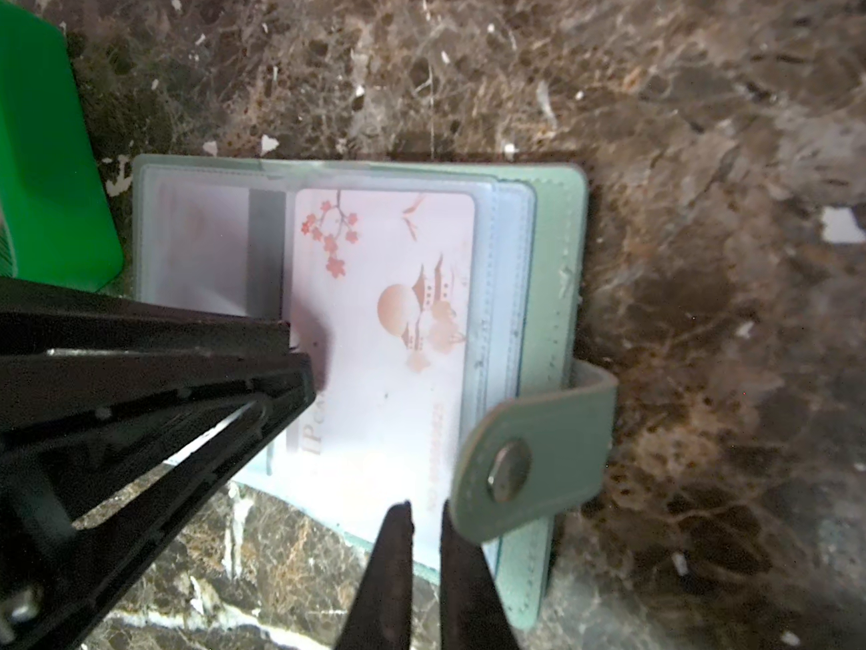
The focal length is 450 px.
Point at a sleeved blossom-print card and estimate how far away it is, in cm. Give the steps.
Location: (380, 267)
Opposite edges: (362, 538), (385, 191)
Size in the image = √((385 - 362)² + (538 - 191)²) = 348 px
Real size ≈ 9.1 cm
Distance = focal length × real size / size in the image = 450 × 9.1 / 348 = 11.8 cm
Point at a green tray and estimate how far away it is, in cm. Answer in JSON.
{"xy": [64, 240], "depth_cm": 16.8}
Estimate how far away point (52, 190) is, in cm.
17.1
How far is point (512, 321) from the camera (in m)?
0.107
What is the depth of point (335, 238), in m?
0.127
